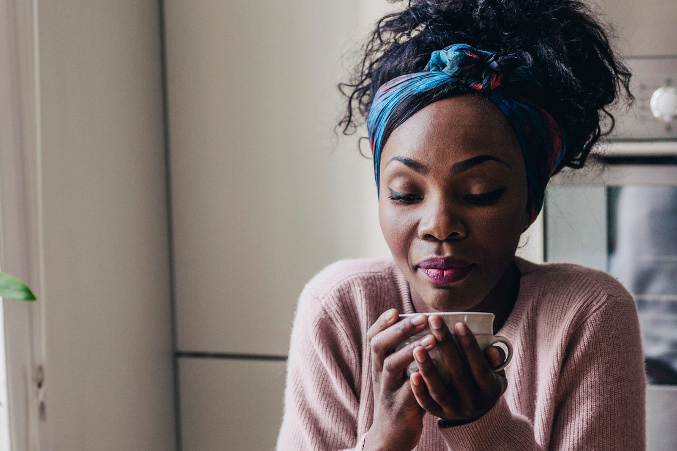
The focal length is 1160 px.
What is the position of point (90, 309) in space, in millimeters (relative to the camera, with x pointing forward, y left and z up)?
(1743, 374, -127)

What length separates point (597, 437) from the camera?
1.07m

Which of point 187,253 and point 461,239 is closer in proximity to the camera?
point 461,239

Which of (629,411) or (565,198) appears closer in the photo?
(629,411)

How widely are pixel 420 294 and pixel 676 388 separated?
34.1 inches

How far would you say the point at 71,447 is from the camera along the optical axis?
168cm

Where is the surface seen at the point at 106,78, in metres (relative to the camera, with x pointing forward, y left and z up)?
(1.79, 0.36, 0.23)

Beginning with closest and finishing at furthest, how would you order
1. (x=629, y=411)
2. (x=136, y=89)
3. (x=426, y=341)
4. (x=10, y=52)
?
(x=426, y=341) < (x=629, y=411) < (x=10, y=52) < (x=136, y=89)

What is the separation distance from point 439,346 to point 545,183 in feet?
0.81

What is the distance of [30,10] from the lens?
5.21ft

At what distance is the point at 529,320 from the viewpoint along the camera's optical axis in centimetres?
115

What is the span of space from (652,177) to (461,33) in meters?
0.79

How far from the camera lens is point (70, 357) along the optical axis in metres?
1.69

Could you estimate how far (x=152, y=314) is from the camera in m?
1.92

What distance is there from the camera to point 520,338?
1.15 meters

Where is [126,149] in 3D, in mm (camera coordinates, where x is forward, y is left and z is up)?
(1851, 337, 121)

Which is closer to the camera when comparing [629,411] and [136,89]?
[629,411]

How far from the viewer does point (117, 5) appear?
182 cm

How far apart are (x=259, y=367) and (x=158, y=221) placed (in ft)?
0.98

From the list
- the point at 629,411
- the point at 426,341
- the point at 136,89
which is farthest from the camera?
the point at 136,89

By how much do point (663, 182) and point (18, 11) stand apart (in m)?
0.96

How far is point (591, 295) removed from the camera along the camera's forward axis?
114cm

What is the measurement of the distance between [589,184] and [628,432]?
0.74m
